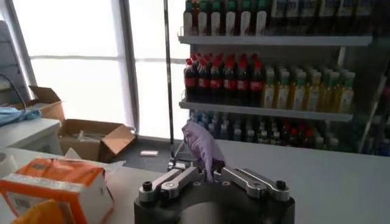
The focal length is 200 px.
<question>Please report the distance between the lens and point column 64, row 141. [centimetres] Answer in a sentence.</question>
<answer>Looking through the camera, point column 64, row 141 is about 178.4cm away.</answer>
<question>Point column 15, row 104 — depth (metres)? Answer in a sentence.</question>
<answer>Point column 15, row 104 lies at roughly 2.041m from the camera.</answer>
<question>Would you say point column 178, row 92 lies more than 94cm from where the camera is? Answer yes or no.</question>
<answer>yes</answer>
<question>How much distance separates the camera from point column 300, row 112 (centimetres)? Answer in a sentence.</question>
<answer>From where the picture was taken, point column 300, row 112 is about 102.2cm away.</answer>
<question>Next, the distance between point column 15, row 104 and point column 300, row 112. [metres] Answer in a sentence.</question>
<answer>Taking depth into account, point column 15, row 104 and point column 300, row 112 are 2.590m apart.</answer>
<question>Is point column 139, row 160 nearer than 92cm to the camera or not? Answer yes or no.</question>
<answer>no</answer>
